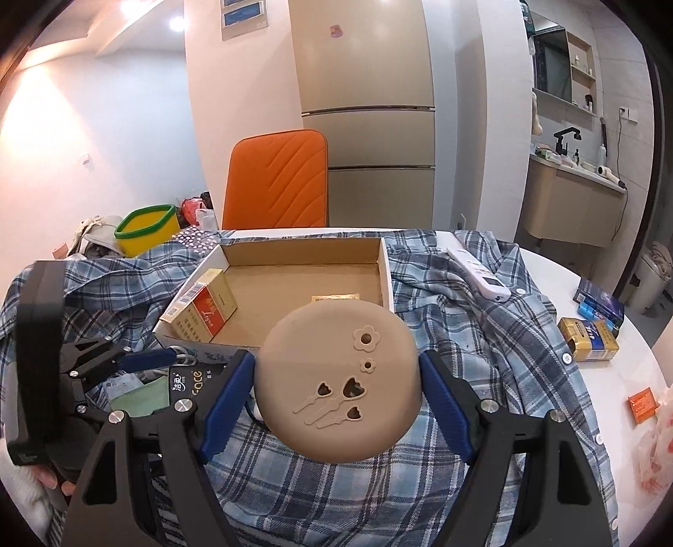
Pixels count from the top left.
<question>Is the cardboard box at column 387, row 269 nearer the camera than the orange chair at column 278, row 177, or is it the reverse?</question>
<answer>The cardboard box.</answer>
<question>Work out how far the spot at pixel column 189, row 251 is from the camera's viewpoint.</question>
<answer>15.5in.</answer>
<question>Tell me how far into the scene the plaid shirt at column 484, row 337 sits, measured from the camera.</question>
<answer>8.9in.</answer>
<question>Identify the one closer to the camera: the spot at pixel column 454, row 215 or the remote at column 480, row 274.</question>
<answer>The remote at column 480, row 274.</answer>
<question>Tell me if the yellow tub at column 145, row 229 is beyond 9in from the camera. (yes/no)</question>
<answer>Yes.</answer>
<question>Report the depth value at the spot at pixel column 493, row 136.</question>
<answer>31.9in.</answer>
